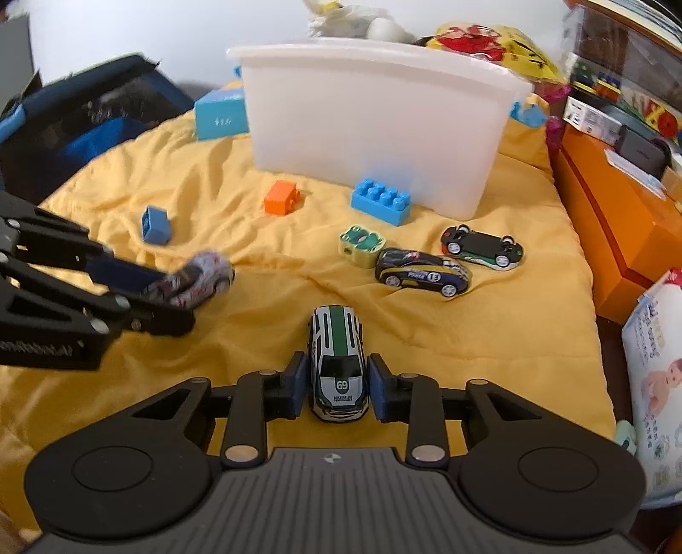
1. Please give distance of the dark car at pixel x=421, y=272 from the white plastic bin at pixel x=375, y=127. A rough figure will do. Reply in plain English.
It comes to 13 centimeters.
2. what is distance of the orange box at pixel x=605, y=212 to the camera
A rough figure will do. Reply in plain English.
Close to 21 centimeters.
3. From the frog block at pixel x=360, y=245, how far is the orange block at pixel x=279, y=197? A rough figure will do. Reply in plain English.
Approximately 9 centimeters.
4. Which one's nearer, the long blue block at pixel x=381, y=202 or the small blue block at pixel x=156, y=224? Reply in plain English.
The small blue block.
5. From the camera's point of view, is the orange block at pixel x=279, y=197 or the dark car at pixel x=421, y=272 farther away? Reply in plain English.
The orange block is further away.
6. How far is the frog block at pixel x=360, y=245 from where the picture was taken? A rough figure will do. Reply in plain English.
21 centimeters.
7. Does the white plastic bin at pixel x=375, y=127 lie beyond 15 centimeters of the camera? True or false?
true
